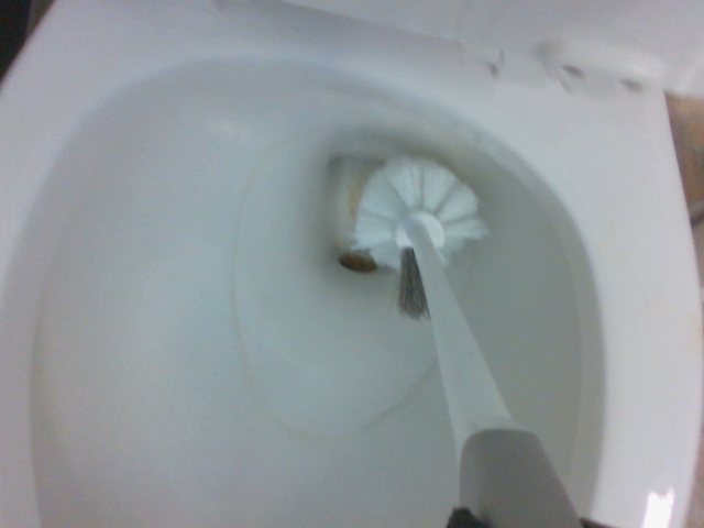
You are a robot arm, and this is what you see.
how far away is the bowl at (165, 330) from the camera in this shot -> Depth: 43.9 cm.
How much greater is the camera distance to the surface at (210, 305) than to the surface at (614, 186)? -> Something like 18.6 cm.
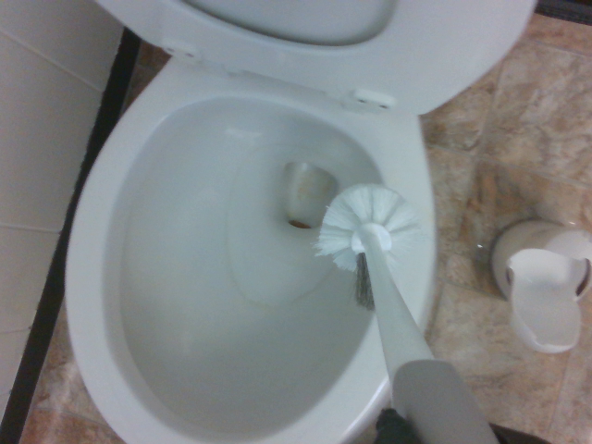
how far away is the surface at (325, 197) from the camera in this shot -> Depth: 80.6 cm.
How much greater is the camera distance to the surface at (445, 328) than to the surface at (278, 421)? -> Something like 33.0 cm.
